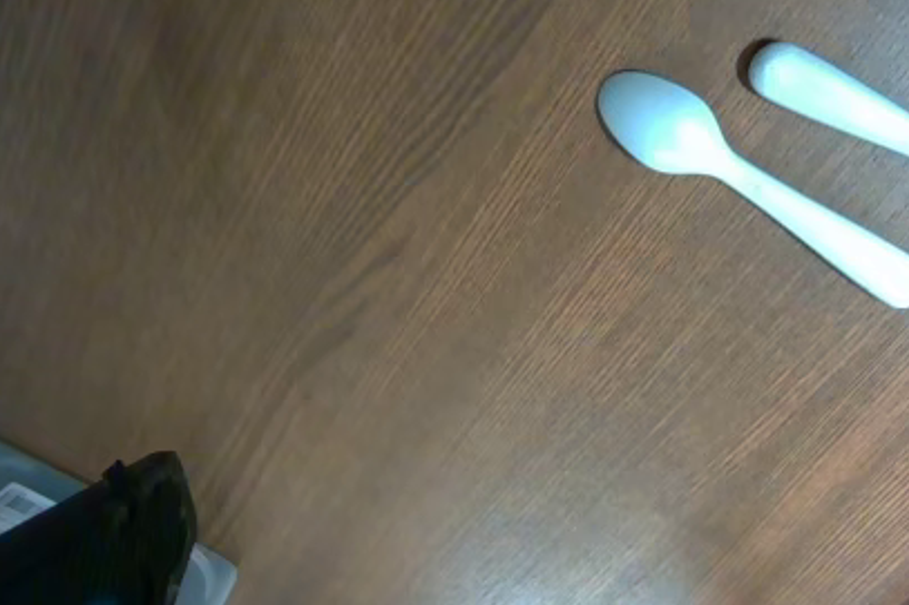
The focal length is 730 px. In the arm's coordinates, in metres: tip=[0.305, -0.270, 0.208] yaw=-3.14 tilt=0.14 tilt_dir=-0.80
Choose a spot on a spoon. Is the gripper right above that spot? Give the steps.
Spoon: at (659, 119)
Spot straight below the gripper: (595, 144)
Error right in the image ~ 0.025 m
Error up in the image ~ 0.013 m
Image right, in the arm's axes = (cos(yaw), sin(yaw)) = (cos(-3.14), sin(-3.14)) = (-1.000, -0.002)
Image up, in the arm's axes = (-sin(yaw), cos(yaw)) = (0.002, -1.000)
Move = error right * image right + error up * image up = 0.025 * (-1.000, -0.002) + 0.013 * (0.002, -1.000) = (-0.025, -0.013) m
Goal = tip + move = (0.305, -0.270) + (-0.025, -0.013) = (0.280, -0.283) m
Length of the move = sqrt((-0.025)**2 + (-0.013)**2) = 0.028 m
Lined up (within 0.02 m)? 0.028 >= 0.02, so no
